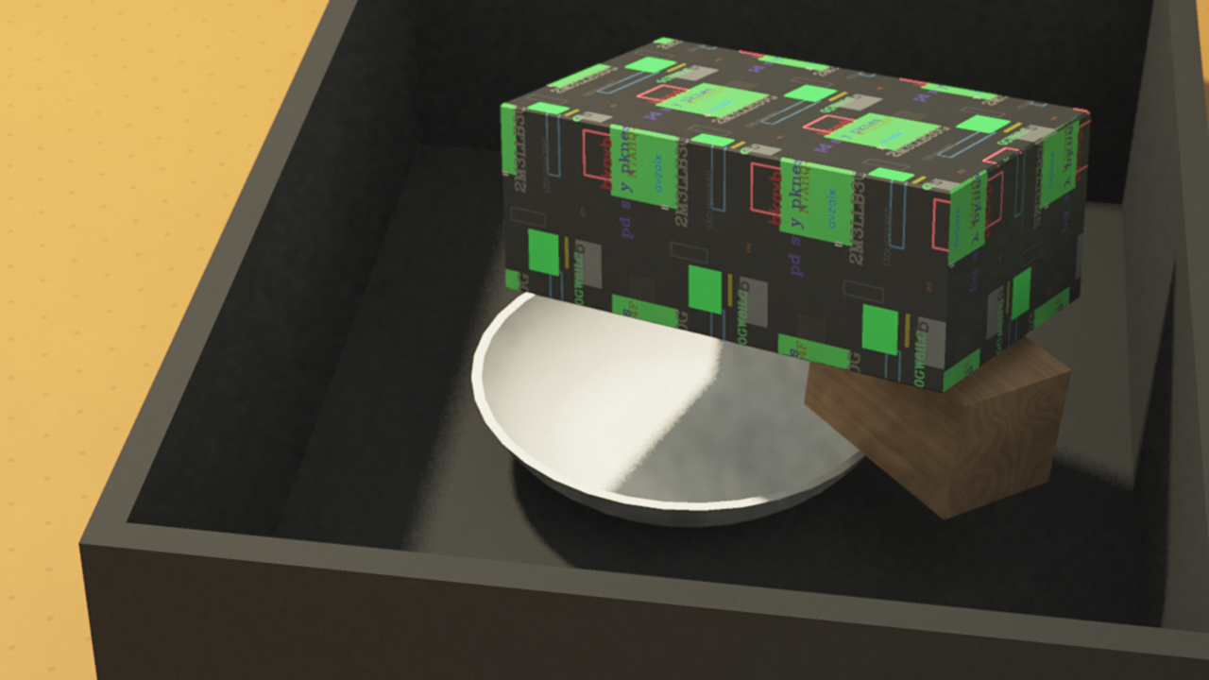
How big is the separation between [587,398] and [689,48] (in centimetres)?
12.8

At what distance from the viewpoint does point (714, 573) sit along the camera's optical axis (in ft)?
2.792

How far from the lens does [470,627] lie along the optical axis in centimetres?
67.8

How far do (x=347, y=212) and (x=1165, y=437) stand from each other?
30.0 centimetres

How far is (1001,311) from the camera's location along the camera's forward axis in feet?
2.584

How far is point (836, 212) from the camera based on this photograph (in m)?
0.767

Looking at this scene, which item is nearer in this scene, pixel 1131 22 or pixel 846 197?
pixel 846 197

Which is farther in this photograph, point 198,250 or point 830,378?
point 198,250

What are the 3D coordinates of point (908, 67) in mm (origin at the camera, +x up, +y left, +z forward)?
(105, -117, 1009)

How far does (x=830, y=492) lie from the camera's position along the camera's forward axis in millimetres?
885

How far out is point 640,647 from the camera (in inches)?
26.54

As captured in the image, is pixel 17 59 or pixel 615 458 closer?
pixel 615 458

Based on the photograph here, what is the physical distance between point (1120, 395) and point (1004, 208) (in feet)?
0.590

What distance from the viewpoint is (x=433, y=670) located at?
2.260 ft

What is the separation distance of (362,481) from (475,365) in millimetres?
55

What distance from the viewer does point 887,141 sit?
0.786 meters

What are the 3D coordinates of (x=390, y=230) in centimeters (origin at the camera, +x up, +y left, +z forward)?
(4.2, 8.2, 100.9)
